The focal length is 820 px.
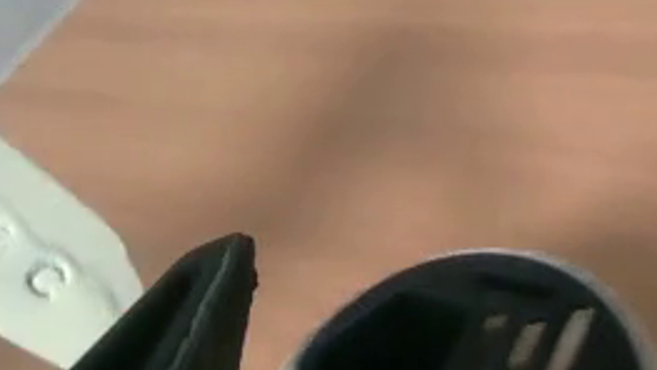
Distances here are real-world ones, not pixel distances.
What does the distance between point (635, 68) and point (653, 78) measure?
0.065 ft

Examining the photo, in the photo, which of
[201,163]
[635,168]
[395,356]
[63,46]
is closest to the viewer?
[395,356]

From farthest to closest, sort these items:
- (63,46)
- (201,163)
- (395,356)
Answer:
(63,46), (201,163), (395,356)

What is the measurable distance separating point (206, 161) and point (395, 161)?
0.215 m

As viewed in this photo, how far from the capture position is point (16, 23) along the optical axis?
1.136 m

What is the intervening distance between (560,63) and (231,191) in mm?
312

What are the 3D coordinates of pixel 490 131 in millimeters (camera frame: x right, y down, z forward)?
(130, -43, 653)

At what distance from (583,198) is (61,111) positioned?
676 mm

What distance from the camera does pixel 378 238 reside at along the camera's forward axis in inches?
24.95

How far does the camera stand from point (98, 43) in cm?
108.1

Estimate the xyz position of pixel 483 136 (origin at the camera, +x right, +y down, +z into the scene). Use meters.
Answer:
(0.124, -0.039, 0.653)

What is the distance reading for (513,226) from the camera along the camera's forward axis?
57.4 centimetres

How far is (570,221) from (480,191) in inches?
3.32

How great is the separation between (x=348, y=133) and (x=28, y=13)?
57.7cm

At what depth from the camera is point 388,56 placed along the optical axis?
0.789 meters

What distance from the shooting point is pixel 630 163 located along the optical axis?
557 mm

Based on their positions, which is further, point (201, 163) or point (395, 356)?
point (201, 163)

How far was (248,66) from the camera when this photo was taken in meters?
0.897

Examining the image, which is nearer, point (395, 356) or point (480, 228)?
point (395, 356)

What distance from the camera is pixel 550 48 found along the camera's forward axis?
2.237 feet

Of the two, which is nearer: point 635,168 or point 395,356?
point 395,356

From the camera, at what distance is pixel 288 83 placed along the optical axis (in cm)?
83.9

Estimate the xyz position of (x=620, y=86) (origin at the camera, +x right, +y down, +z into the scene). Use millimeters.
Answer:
(224, -78, 613)
